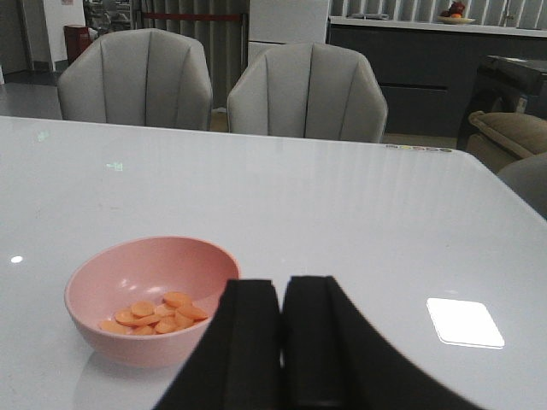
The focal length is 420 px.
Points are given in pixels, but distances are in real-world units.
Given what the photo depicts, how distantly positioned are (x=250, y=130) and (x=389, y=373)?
123.8cm

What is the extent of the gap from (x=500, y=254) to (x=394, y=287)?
173 millimetres

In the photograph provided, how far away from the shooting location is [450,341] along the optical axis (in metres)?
0.380

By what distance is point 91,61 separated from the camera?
51.76 inches

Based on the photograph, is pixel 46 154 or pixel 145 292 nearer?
pixel 145 292

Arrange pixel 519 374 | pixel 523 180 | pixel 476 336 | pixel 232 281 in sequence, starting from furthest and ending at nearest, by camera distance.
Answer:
pixel 523 180, pixel 476 336, pixel 519 374, pixel 232 281

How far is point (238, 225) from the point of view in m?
0.548

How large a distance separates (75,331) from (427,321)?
31.8 cm

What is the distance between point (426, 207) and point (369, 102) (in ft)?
2.187

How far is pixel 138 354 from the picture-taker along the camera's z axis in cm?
28.8

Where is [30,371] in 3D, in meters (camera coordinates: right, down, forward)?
(-0.184, 0.135, 0.323)

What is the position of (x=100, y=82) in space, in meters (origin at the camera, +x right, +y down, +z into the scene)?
(-0.541, -0.355, 1.340)

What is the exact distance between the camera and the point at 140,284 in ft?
1.283

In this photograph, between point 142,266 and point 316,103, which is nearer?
point 142,266

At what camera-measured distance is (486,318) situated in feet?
1.351

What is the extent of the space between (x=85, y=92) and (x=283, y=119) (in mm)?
619

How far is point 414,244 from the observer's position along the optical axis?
0.529m

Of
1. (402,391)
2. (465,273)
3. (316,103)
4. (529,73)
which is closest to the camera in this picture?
(402,391)

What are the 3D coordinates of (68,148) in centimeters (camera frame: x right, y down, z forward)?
(-37.4, -8.6, 78.3)

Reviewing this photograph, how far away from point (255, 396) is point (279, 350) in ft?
0.052

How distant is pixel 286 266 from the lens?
46.8 centimetres

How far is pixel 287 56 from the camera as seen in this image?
1.313 meters

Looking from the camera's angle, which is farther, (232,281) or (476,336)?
(476,336)
